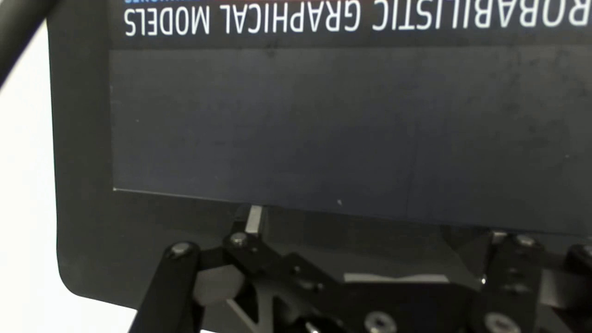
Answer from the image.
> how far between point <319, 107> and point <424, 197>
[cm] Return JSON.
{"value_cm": 5.3}
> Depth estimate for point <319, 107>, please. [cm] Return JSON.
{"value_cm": 12.6}
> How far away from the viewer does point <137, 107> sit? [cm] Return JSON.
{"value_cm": 14.5}
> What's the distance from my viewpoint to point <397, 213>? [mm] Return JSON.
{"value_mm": 125}
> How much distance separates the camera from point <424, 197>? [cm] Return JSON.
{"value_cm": 12.1}
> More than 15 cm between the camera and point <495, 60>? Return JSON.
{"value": false}
